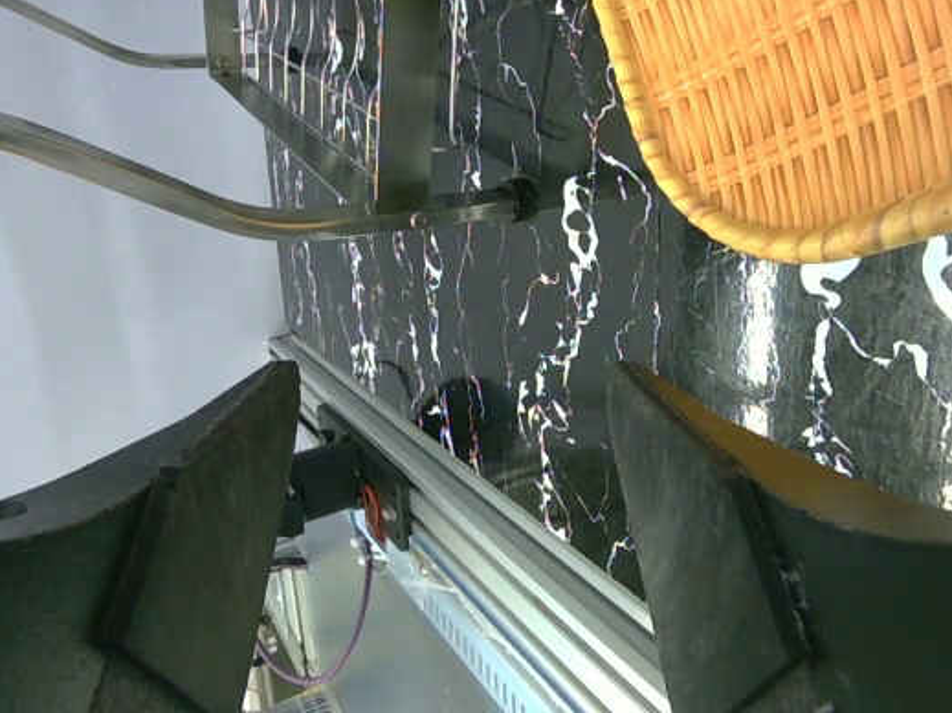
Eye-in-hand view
**Question:** How far does the orange woven wicker plate at pixel [817, 2] lie from the point of view of this shot?
[A] 27.7 cm
[B] 18.6 cm
**Answer:** B

**Question:** lateral offset of the orange woven wicker plate at pixel [817, 2] from the gripper fingers?
[A] right: 9.6 cm
[B] left: 9.6 cm
**Answer:** A

